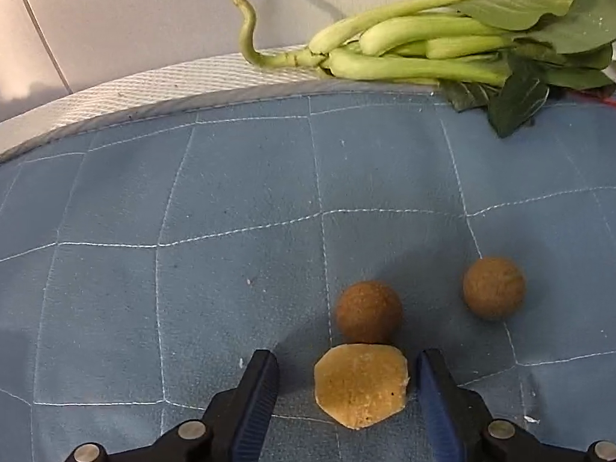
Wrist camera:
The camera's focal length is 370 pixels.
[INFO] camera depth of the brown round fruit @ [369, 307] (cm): 11
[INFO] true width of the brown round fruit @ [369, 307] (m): 0.02
